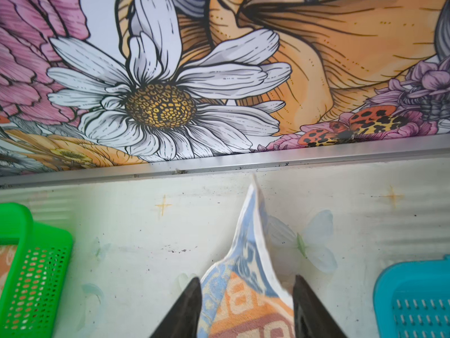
1. camera view, up or down, to get the fingers pointed at the blue basket seen at 425,293
down
2. Need the left-right offset of the blue basket seen at 425,293 wrt the fingertips. Measure in millimeters.
221 right
3. Left or right: where is the green basket seen at 26,311 relative to the jaws?
left
4. how much up/down does the arm need to go, in the gripper frame, to face the green basket seen at 26,311 straight on
Measure in millimeters.
210 down
